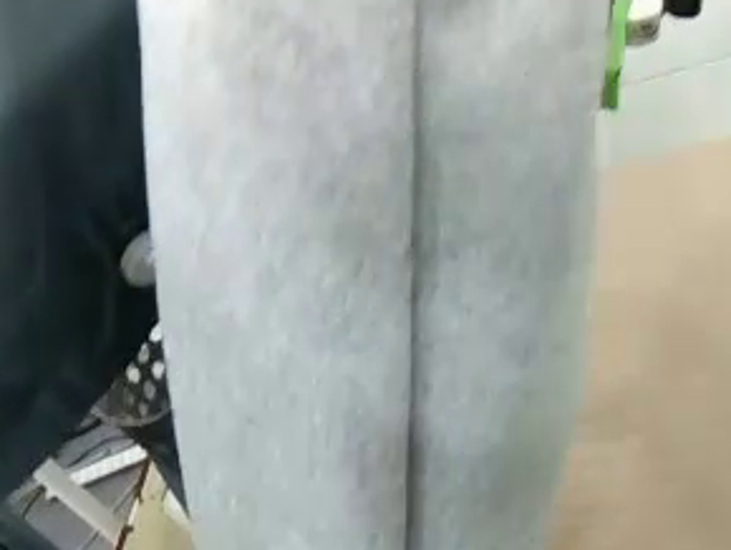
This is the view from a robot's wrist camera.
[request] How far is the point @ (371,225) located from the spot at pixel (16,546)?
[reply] 62.8 cm
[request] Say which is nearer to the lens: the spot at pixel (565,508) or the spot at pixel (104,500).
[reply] the spot at pixel (565,508)
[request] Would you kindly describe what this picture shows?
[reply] A large, pale grey, fabric-like item with a dark vertical line down it fills the middle of the view, with dark material and some clutter on the left and a tan surface on the right.
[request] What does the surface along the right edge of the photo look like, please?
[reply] Plain tan below, whitish above.
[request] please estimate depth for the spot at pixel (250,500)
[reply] 11.6 cm
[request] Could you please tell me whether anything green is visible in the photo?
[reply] Yes, near the top right.
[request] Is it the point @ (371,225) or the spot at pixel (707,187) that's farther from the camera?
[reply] the spot at pixel (707,187)
